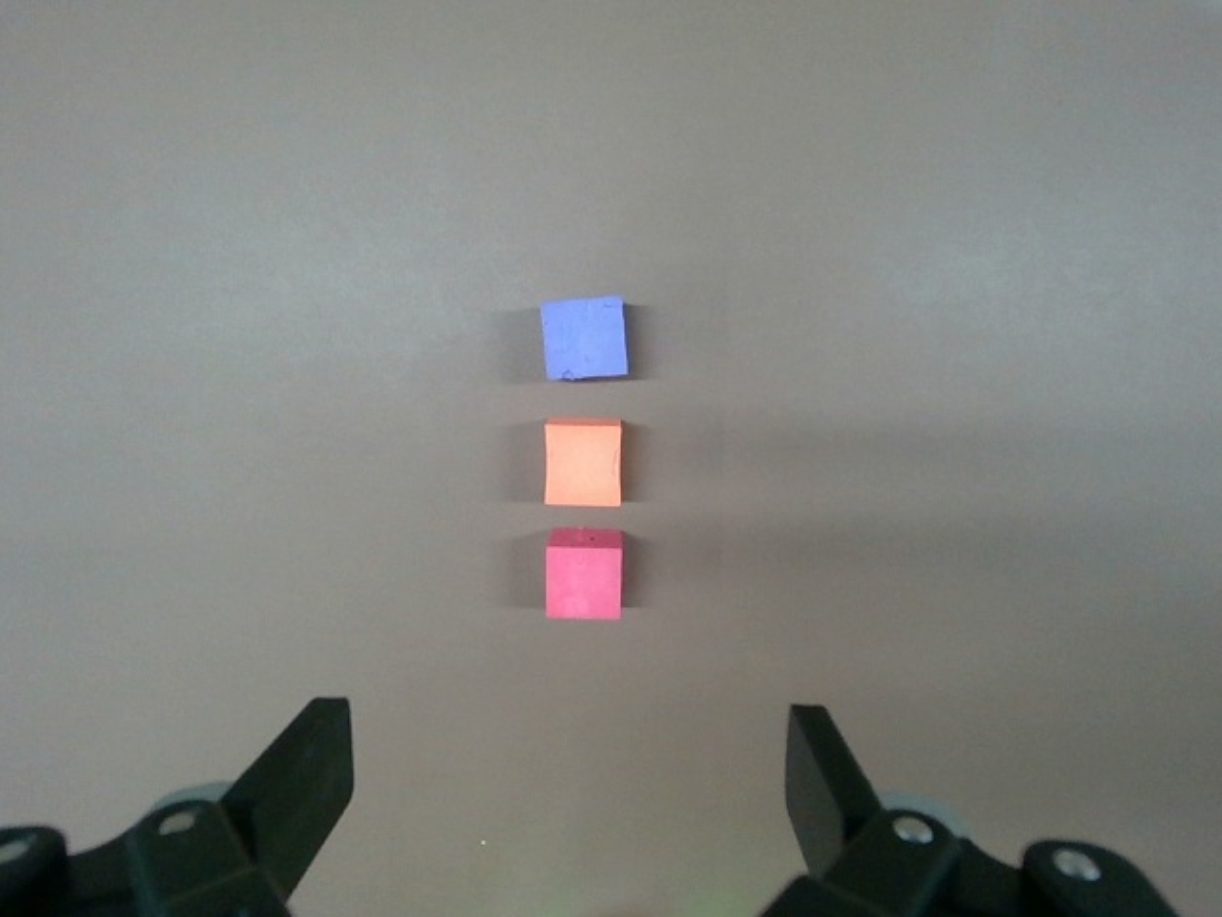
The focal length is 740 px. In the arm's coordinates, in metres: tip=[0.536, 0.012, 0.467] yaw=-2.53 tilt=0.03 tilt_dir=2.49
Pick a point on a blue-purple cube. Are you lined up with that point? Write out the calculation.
Blue-purple cube: at (583, 329)
Going straight down, the gripper lands at: (600, 484)
Error right in the image ≈ -0.009 m
Error up in the image ≈ 0.119 m
Image right, in the arm's axes = (cos(yaw), sin(yaw)) = (cos(-2.53), sin(-2.53)) = (-0.819, -0.574)
Image up, in the arm's axes = (-sin(yaw), cos(yaw)) = (0.574, -0.819)
Move = error right · image right + error up · image up = -0.009 · (-0.819, -0.574) + 0.119 · (0.574, -0.819) = (0.076, -0.092) m
Target = tip + move = (0.536, 0.012) + (0.076, -0.092) = (0.612, -0.080) m
Distance to move = √(0.076² + (-0.092)²) = 0.119 m
Lined up (within 0.02 m)? 0.119 ≥ 0.02, so no
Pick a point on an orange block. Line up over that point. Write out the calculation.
Orange block: at (583, 447)
Going straight down, the gripper lands at: (600, 484)
Error right in the image ≈ -0.013 m
Error up in the image ≈ 0.029 m
Image right, in the arm's axes = (cos(yaw), sin(yaw)) = (cos(-2.53), sin(-2.53)) = (-0.819, -0.574)
Image up, in the arm's axes = (-sin(yaw), cos(yaw)) = (0.574, -0.819)
Move = error right · image right + error up · image up = -0.013 · (-0.819, -0.574) + 0.029 · (0.574, -0.819) = (0.027, -0.016) m
Target = tip + move = (0.536, 0.012) + (0.027, -0.016) = (0.563, -0.004) m
Distance to move = √(0.027² + (-0.016)²) = 0.031 m
Already lined up (within 0.02 m)? 0.031 ≥ 0.02, so no
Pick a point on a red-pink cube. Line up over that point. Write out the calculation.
Red-pink cube: at (583, 554)
Going straight down, the gripper lands at: (600, 484)
Error right in the image ≈ -0.015 m
Error up in the image ≈ -0.056 m
Image right, in the arm's axes = (cos(yaw), sin(yaw)) = (cos(-2.53), sin(-2.53)) = (-0.819, -0.574)
Image up, in the arm's axes = (-sin(yaw), cos(yaw)) = (0.574, -0.819)
Move = error right · image right + error up · image up = -0.015 · (-0.819, -0.574) + (-0.056) · (0.574, -0.819) = (-0.020, 0.054) m
Target = tip + move = (0.536, 0.012) + (-0.020, 0.054) = (0.516, 0.066) m
Distance to move = √((-0.020)² + 0.054²) = 0.058 m
Already lined up (within 0.02 m)? 0.058 ≥ 0.02, so no
